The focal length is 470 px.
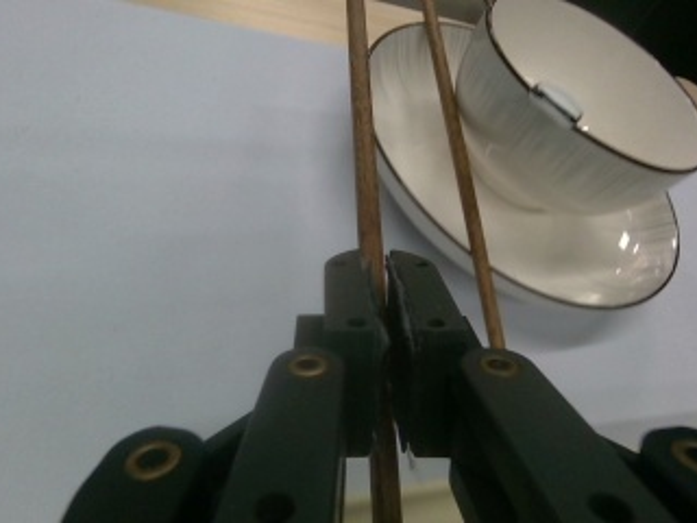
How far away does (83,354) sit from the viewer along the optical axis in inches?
5.47

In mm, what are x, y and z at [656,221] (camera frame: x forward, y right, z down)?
(246, 157, -21)

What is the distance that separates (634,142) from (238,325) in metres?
0.208

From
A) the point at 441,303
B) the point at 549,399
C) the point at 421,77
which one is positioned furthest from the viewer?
the point at 421,77

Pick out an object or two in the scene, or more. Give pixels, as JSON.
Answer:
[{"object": "stick", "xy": [364, 164]}]

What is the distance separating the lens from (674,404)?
224mm

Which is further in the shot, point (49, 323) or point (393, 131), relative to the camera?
point (393, 131)

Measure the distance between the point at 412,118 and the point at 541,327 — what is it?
12.2 cm

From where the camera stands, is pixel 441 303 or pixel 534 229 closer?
pixel 441 303

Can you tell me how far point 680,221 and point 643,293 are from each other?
13.8 centimetres

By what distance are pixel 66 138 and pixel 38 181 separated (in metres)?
0.023

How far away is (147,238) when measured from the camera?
166 millimetres

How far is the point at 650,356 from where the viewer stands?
0.235 meters

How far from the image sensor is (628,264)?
0.233m

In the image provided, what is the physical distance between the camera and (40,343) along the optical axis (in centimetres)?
13.6

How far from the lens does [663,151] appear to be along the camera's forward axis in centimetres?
22.3

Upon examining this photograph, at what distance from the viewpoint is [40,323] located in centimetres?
13.8

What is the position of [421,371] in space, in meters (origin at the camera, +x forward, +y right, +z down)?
(0.075, 0.011, 0.017)
